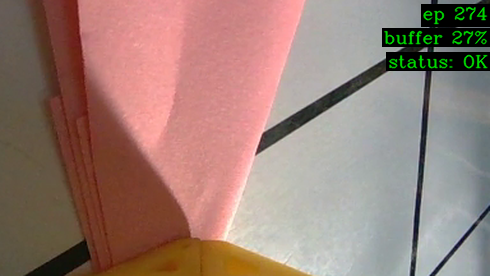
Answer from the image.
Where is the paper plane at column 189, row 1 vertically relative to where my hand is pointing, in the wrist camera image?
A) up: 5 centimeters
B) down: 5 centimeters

A

